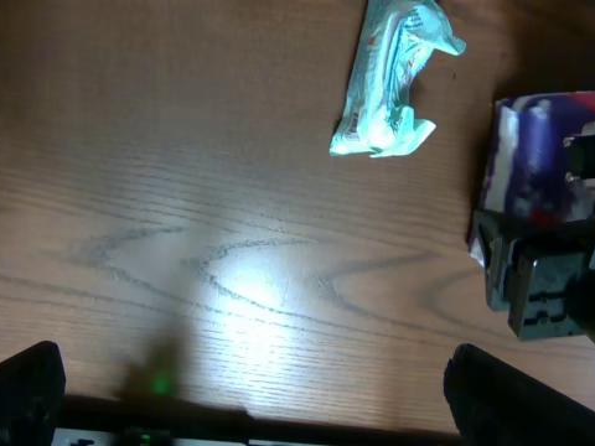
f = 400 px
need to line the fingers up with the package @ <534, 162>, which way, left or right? right
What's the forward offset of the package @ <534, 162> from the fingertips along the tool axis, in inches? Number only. 8.3
